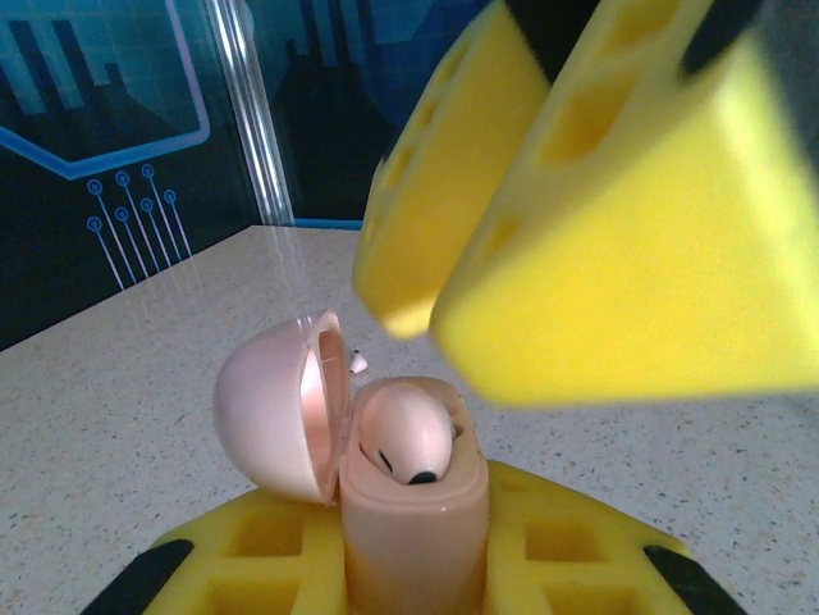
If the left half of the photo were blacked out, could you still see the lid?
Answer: No
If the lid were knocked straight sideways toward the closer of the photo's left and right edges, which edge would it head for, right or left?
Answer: Left
